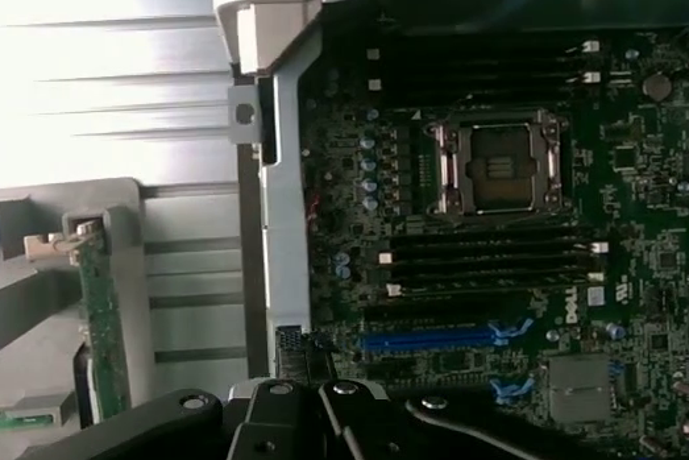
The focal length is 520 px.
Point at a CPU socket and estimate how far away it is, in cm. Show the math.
Location: (498, 157)
Edge pixels: (439, 165), (559, 163)
Span in the image = √((559 - 439)² + (165 - 163)²) = 120 px
Real span ≈ 8.5 cm
Distance from the camera = focal length × real span / span in the image = 520 × 8.5 / 120 = 36.8 cm
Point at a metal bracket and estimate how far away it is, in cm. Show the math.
Location: (244, 98)
Edge pixels: (245, 85), (245, 143)
Span in the image = 143 - 85 = 58 px
Real span ≈ 2.4 cm
Distance from the camera = focal length × real span / span in the image = 520 × 2.4 / 58 = 21.5 cm
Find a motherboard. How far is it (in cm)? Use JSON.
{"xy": [501, 215], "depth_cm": 35.7}
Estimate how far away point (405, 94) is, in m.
0.353
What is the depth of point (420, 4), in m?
0.285
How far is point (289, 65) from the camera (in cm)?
21.8
